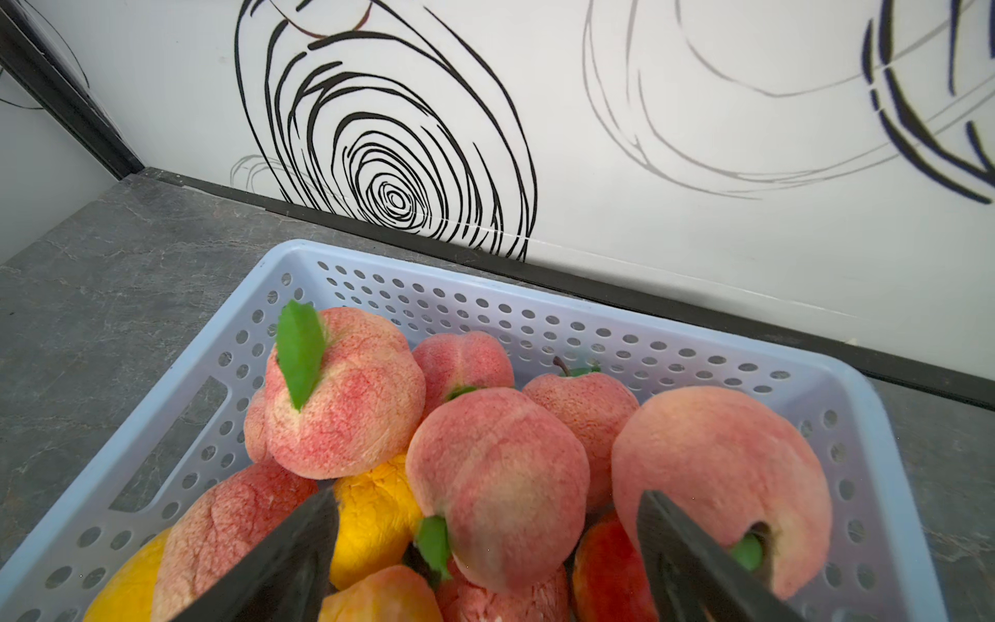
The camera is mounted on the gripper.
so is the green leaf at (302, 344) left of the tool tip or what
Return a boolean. true
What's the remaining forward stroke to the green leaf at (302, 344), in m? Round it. Close to 0.04 m.
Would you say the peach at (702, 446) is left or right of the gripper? The peach at (702, 446)? right.
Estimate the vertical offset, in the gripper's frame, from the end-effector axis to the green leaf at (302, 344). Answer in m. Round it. The gripper should go 0.02 m up.
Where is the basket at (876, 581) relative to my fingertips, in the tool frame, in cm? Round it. It's 14 cm to the right, 5 cm down and 1 cm forward.
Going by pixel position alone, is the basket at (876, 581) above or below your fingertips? The basket at (876, 581) appears below the fingertips in the photo.
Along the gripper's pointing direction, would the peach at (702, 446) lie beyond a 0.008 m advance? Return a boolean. true
